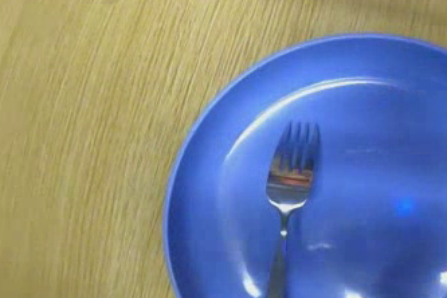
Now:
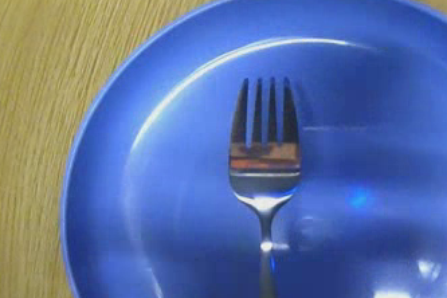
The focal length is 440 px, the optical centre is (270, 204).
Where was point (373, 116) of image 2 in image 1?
[416, 144]
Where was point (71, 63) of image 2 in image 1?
[167, 84]
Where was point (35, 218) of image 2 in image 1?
[131, 212]
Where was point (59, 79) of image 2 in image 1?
[157, 97]
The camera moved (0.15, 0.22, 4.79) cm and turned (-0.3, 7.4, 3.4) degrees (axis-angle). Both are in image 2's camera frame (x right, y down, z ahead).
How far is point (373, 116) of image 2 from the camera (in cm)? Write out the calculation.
Same point in image 1: (416, 144)
Lens distortion: too large to triangulate
Depth by eye ≈ 17.8 cm
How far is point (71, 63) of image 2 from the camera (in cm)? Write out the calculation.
Same point in image 1: (167, 84)
Lens distortion: too large to triangulate
Depth by eye ≈ 20.7 cm
